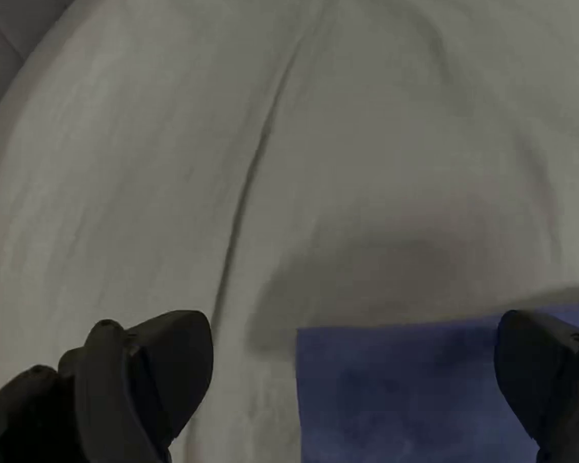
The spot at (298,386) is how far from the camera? 10 cm
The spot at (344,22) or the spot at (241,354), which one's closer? The spot at (241,354)
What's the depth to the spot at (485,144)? 11 cm
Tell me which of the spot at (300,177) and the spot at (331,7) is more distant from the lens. The spot at (331,7)
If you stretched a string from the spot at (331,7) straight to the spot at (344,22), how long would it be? 2 cm
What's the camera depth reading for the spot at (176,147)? 15 cm
